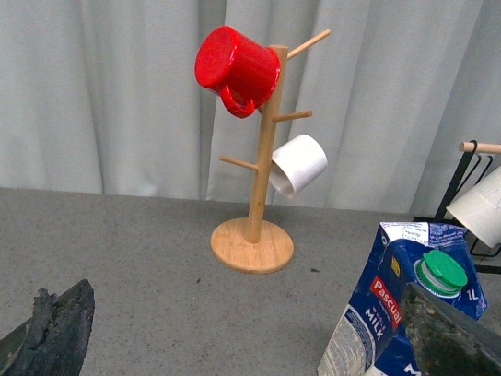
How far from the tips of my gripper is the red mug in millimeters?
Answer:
328 mm
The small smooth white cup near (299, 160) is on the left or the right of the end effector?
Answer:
Right
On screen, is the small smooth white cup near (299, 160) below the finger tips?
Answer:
No
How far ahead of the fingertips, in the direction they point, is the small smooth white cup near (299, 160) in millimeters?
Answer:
393 mm
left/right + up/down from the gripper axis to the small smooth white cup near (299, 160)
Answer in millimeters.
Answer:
111 mm to the right; 104 mm down
